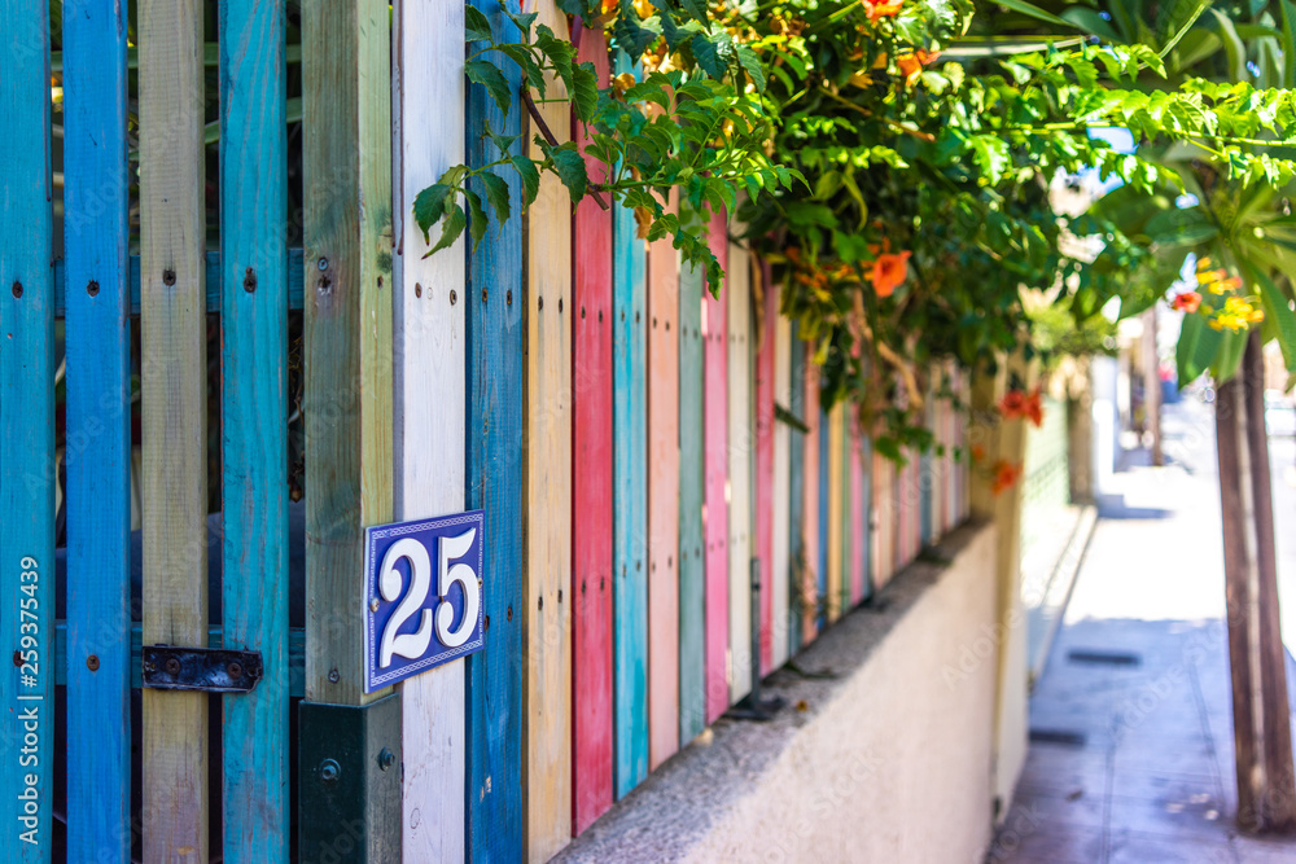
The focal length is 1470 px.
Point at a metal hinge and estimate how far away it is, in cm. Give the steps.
Position in the image: (200, 669)
Edges: (143, 666), (261, 672)
Apparent size = sqrt((261 - 143)^2 + (672 - 666)^2) = 118 px
True size: about 8.1 cm
Depth = focal length * true size / apparent size = 1470 * 8.1 / 118 = 100.9 cm
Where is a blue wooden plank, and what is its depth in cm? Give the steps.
Position in the image: (627, 492)
Edges: (622, 52), (633, 788)
Apparent size = sqrt((633 - 622)^2 + (788 - 52)^2) = 736 px
True size: about 66.7 cm
Depth = focal length * true size / apparent size = 1470 * 66.7 / 736 = 133.2 cm
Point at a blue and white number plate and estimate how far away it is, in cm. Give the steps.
Position in the image: (421, 595)
Edges: (389, 685), (449, 516)
Apparent size = sqrt((449 - 389)^2 + (685 - 516)^2) = 179 px
True size: about 12.4 cm
Depth = focal length * true size / apparent size = 1470 * 12.4 / 179 = 101.8 cm
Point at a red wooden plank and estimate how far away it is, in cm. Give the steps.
Position in the image: (591, 491)
Edges: (585, 828), (591, 31)
Apparent size = sqrt((591 - 585)^2 + (828 - 31)^2) = 797 px
True size: about 68.4 cm
Depth = focal length * true size / apparent size = 1470 * 68.4 / 797 = 126.2 cm
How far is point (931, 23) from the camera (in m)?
1.231
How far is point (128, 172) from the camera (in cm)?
104.3
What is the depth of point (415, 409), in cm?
101.2
